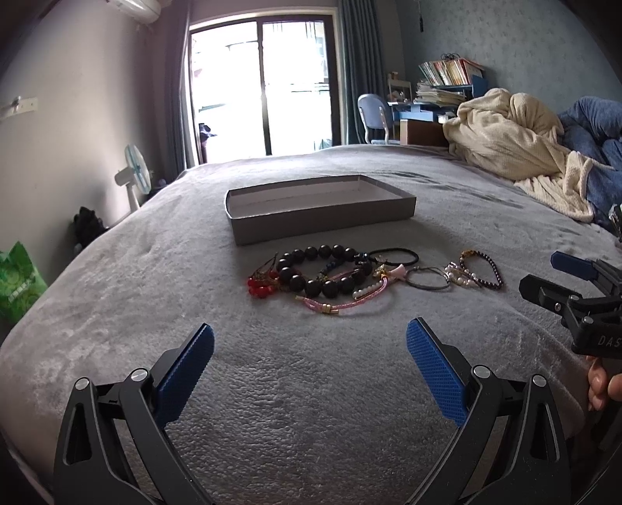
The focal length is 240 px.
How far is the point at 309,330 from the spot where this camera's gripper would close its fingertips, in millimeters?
35

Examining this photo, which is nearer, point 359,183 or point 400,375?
point 400,375

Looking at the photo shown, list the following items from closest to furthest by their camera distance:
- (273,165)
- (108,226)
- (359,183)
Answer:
1. (359,183)
2. (273,165)
3. (108,226)

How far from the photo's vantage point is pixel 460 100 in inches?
43.69

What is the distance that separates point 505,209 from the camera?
432 millimetres

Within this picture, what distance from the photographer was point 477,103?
82.3cm

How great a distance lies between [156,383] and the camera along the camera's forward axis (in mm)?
61

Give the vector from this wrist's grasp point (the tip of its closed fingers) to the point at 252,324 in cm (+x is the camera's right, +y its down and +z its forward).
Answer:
(-4.3, 1.6, 3.9)

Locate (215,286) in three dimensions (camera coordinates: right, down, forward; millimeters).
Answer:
(-94, 29, 220)

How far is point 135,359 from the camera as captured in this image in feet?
0.42

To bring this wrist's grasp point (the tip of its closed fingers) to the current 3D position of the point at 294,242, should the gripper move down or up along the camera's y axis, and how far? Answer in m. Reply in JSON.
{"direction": "up", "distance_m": 0.052}

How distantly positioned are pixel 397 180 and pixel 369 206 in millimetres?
333

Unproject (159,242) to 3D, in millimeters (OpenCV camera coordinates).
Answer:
(-243, -23, 328)

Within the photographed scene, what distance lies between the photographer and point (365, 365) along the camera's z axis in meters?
0.13

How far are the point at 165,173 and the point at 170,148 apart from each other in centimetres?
28.6

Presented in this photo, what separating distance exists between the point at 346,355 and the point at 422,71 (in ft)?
7.85

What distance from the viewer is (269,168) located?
2.707 feet

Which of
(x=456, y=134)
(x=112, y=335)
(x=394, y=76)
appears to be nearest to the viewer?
(x=112, y=335)

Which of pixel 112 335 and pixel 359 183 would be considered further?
pixel 359 183

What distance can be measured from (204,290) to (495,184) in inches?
38.25

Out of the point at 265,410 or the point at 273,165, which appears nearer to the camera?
the point at 265,410

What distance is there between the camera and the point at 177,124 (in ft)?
6.32

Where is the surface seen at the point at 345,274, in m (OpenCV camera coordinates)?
(0.033, 0.018, 0.233)

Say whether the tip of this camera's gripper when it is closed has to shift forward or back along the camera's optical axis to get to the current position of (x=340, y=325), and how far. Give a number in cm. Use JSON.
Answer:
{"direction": "forward", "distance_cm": 3.5}

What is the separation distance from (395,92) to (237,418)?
9.404ft

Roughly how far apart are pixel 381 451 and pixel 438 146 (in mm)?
1538

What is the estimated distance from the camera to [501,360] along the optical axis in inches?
4.45
